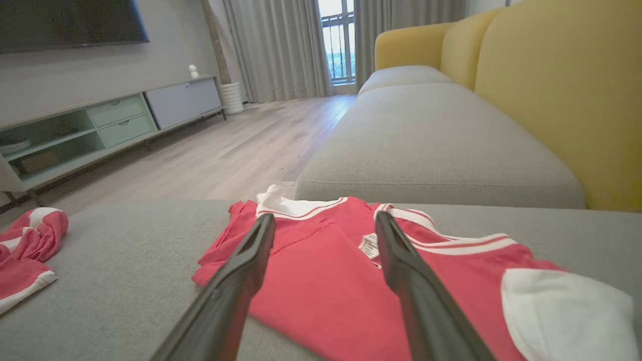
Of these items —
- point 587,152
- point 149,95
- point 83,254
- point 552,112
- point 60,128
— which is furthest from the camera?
point 149,95

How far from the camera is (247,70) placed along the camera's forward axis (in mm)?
3598

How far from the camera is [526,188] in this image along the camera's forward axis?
1.373ft

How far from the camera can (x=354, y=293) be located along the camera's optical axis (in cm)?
19.4

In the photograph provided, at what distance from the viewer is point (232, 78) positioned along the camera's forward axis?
3.34m

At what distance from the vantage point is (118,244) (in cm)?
33.3

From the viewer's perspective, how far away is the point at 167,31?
8.137 ft

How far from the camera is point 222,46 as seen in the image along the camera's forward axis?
3.13 metres

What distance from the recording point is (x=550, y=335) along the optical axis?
0.16 meters

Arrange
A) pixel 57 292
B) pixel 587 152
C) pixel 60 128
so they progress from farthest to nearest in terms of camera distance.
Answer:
pixel 60 128 > pixel 587 152 > pixel 57 292

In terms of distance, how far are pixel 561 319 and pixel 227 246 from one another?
28.7 cm

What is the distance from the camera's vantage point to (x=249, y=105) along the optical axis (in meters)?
3.65

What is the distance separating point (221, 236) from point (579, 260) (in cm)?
36.0

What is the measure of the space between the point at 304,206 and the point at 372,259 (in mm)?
149

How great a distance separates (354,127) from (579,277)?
621mm

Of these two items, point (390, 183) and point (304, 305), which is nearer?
point (304, 305)

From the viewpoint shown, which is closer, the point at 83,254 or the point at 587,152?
the point at 83,254

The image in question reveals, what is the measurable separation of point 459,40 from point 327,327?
6.171 feet

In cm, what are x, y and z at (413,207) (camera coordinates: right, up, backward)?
(13.4, -1.1, -36.0)

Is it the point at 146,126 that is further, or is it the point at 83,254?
the point at 146,126

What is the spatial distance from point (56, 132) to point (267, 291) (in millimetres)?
2265

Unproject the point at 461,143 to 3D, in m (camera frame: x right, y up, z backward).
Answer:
(0.305, 0.124, -0.533)

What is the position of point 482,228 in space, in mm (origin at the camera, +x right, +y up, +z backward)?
(184, -33, -279)
